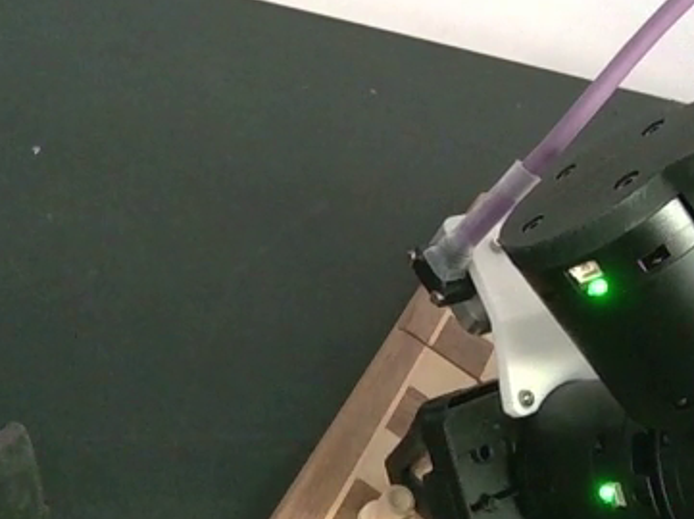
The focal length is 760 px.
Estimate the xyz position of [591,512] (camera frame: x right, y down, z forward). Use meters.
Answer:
(0.071, 0.073, 0.220)

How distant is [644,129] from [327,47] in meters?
0.43

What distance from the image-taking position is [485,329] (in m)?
0.27

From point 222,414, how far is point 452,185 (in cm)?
24.3

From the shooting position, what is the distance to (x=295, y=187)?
1.545ft

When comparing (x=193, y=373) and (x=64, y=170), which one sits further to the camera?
(x=64, y=170)

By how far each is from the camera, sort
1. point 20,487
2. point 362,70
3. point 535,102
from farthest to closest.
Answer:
1. point 535,102
2. point 362,70
3. point 20,487

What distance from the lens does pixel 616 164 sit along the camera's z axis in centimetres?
17.1

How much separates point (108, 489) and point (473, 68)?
0.45m

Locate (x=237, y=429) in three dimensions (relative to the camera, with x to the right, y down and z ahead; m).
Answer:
(-0.051, 0.080, 0.363)

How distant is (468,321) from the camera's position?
27.2 centimetres

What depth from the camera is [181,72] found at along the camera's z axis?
50.1 centimetres

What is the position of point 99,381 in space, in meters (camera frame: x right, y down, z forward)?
(-0.113, 0.056, 0.353)

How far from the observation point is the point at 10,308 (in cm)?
35.9

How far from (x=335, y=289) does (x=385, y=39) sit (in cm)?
26.3

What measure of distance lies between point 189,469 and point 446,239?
16.6 cm

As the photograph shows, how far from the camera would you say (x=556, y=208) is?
0.573ft

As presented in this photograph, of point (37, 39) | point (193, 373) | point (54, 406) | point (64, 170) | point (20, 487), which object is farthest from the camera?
point (37, 39)

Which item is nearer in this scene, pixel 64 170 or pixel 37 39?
pixel 64 170

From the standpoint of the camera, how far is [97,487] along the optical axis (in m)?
0.33

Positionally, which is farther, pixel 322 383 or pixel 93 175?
pixel 93 175

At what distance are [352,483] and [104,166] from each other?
22.5 cm

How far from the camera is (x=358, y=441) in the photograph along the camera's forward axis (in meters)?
0.35
